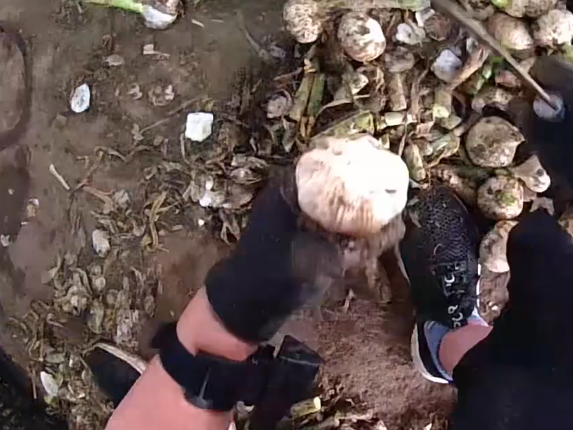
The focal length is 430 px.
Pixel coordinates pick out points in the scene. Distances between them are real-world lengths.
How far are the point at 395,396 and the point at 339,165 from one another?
41.9 centimetres

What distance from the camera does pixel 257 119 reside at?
0.468 m

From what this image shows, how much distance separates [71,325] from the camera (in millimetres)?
546

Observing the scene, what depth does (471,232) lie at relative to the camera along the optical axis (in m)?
0.431

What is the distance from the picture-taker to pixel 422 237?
0.417 meters

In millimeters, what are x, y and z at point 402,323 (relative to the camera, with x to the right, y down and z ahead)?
(139, 132, 489)

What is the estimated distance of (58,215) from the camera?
543 mm

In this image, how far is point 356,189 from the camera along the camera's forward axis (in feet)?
0.652

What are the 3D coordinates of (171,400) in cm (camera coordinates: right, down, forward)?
(-7.6, 11.1, 24.1)

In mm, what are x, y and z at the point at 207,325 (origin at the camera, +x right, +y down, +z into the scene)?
(-49, 65, 246)

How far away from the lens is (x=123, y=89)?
498 mm

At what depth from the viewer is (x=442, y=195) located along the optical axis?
427 mm

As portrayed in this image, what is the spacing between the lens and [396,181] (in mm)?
206
